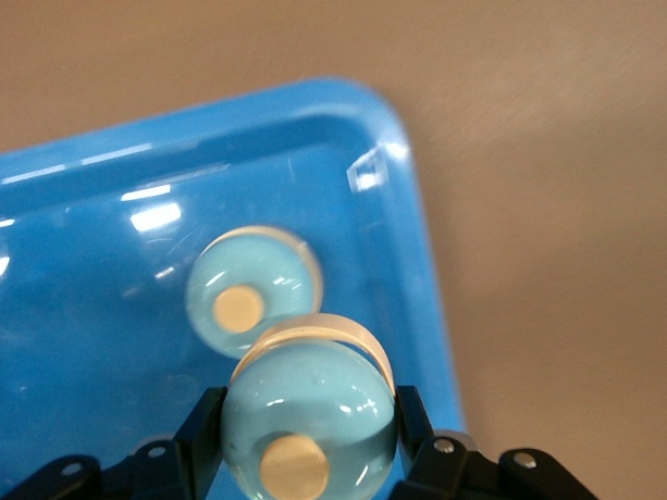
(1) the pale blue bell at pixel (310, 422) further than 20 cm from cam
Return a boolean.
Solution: false
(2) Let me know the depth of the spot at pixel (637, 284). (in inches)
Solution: 8.2 in
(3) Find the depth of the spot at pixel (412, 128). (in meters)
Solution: 0.204 m
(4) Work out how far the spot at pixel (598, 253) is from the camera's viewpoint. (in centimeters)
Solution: 20.8 cm
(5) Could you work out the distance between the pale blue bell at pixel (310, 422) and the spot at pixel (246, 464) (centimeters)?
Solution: 2.4 cm
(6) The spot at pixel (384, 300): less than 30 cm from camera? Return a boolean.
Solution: true
